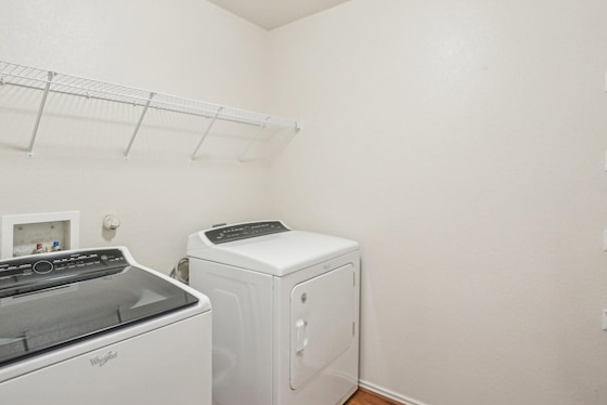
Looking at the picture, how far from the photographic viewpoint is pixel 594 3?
5.09 feet

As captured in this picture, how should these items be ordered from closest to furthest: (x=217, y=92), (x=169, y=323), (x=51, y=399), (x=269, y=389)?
(x=51, y=399) < (x=169, y=323) < (x=269, y=389) < (x=217, y=92)

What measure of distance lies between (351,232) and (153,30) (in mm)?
1732

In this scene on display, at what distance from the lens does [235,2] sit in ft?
7.28

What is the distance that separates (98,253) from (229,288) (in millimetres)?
651

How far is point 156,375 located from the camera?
43.3 inches

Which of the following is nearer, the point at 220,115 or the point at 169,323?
the point at 169,323

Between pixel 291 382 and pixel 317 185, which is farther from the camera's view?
pixel 317 185

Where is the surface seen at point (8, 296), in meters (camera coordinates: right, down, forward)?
(-1.09, 0.34, 1.18)

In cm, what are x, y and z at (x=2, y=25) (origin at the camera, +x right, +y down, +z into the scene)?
(-129, -76, 137)

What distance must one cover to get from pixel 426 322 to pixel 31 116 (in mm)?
2316

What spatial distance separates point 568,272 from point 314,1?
6.92ft

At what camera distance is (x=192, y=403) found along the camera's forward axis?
1207 millimetres

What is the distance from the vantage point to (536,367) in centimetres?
173

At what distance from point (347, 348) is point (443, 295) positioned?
654 millimetres

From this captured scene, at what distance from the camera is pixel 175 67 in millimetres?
2022

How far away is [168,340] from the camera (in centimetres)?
113

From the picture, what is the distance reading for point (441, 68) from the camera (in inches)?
75.7

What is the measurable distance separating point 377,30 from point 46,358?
227 cm

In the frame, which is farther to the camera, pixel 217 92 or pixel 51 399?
pixel 217 92

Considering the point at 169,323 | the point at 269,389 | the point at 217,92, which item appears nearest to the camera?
the point at 169,323

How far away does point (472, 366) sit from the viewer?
1895mm

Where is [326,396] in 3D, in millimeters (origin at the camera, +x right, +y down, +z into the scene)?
(128, 1103, 1923)
